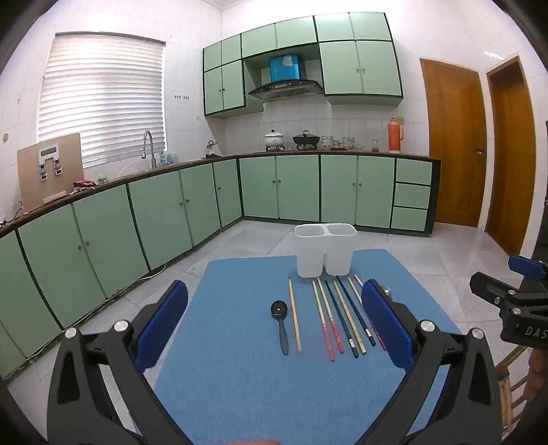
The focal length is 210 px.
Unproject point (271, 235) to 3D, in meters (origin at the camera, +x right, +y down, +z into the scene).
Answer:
(-0.039, 0.109, 2.087)

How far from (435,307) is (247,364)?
42.5cm

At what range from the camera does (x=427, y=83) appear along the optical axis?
4.985 feet

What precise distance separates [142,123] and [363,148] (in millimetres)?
2427

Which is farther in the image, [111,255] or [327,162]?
[327,162]

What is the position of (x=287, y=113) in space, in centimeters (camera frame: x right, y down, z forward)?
(16.3, -141.7, 241.6)

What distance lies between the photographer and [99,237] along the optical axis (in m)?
0.990

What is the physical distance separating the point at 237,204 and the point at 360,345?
2247mm

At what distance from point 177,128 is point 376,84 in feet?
7.097

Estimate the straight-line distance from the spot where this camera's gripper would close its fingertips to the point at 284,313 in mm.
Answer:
313

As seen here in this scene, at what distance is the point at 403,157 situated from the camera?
1585 mm

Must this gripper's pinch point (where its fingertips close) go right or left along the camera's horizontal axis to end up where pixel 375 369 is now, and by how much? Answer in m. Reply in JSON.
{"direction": "right", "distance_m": 0.167}

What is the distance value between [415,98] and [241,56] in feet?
6.869

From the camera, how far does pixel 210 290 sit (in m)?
0.503

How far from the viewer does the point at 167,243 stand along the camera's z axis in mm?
1532

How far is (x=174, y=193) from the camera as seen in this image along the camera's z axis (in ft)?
5.089

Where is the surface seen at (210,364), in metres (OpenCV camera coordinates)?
(-0.113, 0.244, 0.296)

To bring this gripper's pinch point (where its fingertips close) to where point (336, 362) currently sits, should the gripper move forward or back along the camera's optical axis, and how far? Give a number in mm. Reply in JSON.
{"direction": "forward", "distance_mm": 159}

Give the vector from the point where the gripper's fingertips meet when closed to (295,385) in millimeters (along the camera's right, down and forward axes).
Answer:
(32, 215, 124)

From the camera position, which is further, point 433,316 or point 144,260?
point 144,260

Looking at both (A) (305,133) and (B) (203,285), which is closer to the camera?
(B) (203,285)

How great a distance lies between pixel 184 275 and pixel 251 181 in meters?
1.318

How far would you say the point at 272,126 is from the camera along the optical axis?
255.6 cm

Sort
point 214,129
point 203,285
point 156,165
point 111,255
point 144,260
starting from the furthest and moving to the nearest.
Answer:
1. point 214,129
2. point 156,165
3. point 144,260
4. point 111,255
5. point 203,285

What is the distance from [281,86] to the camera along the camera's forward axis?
74.05 inches

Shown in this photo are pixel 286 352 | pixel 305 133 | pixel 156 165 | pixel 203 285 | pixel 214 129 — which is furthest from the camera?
pixel 214 129

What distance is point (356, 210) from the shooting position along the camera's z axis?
6.443 feet
